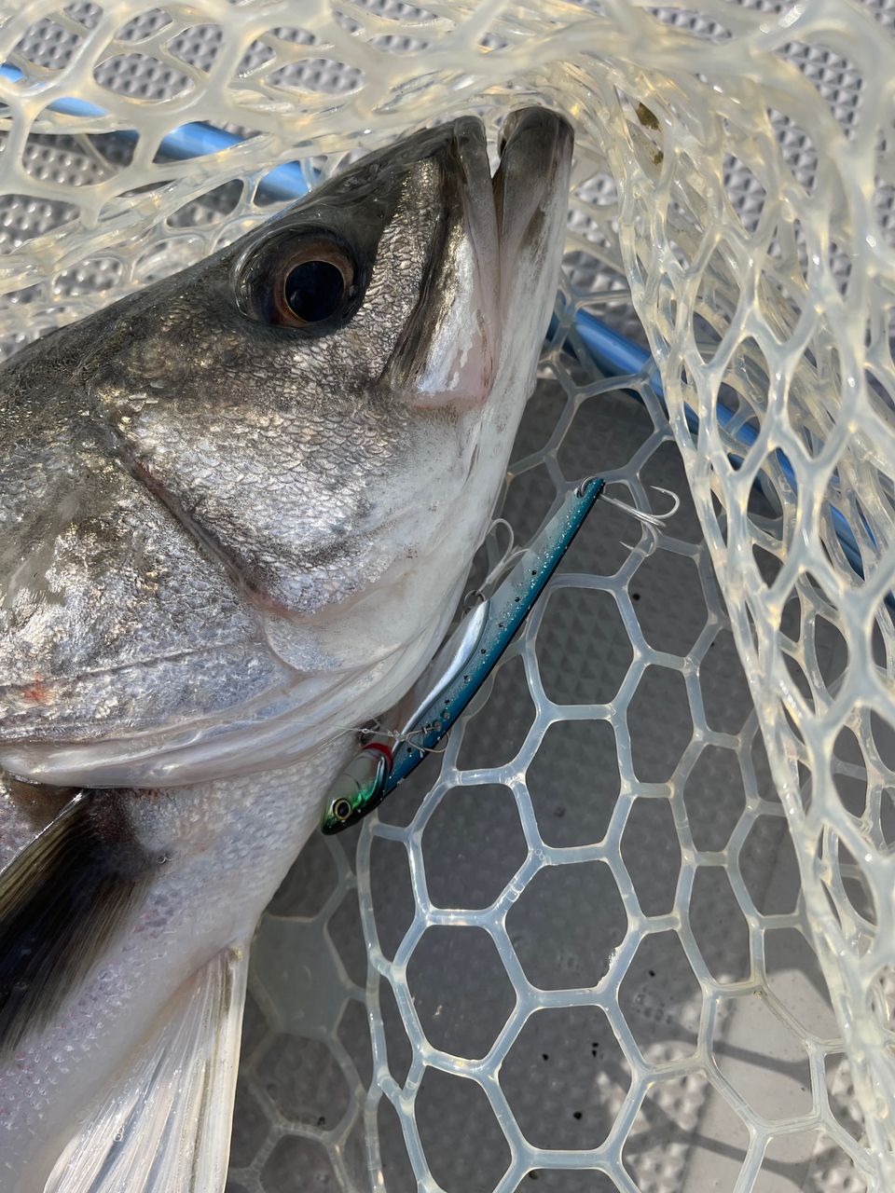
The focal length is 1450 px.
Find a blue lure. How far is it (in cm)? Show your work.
Position in the image: (459, 669)
Endpoints: (329, 831), (604, 481)
Size in the image = sqrt((604 - 329)^2 + (831 - 481)^2) = 445 px
Actual size ≈ 12.0 cm
Depth = focal length * actual size / size in the image = 1450 * 12.0 / 445 = 39.1 cm
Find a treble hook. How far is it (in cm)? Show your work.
Position in the image: (644, 514)
Endpoints: (600, 499), (679, 508)
Size in the image = sqrt((679 - 600)^2 + (508 - 499)^2) = 80 px
Actual size ≈ 2.2 cm
Depth = focal length * actual size / size in the image = 1450 * 2.2 / 80 = 39.9 cm
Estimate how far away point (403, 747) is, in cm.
39.3
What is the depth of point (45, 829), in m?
0.336
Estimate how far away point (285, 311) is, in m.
0.342
